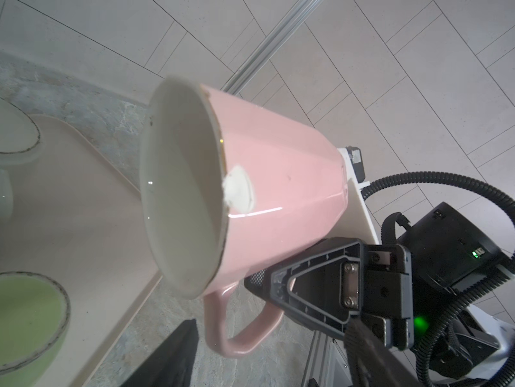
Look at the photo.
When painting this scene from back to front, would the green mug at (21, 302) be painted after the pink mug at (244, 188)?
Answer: no
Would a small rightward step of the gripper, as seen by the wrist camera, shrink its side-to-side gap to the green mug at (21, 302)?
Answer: no
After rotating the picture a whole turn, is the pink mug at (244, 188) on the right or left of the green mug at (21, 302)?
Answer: right
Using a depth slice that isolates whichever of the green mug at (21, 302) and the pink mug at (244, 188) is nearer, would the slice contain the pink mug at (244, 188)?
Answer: yes
